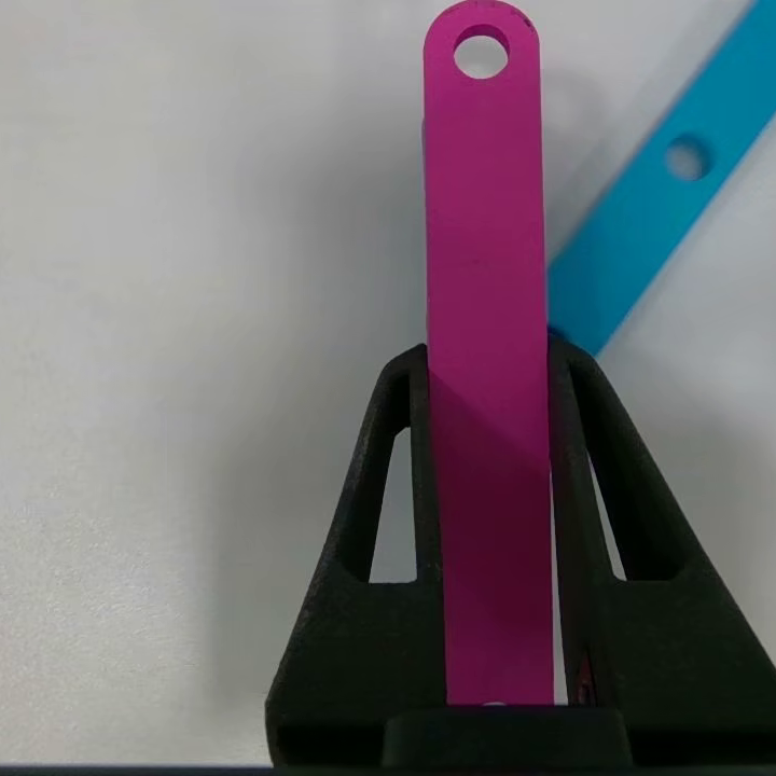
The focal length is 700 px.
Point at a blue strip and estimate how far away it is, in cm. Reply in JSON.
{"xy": [620, 249], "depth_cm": 14.2}
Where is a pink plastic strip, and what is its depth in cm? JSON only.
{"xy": [481, 130], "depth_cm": 11.6}
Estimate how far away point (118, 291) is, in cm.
13.7
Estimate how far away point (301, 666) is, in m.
0.076
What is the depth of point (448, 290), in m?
0.118
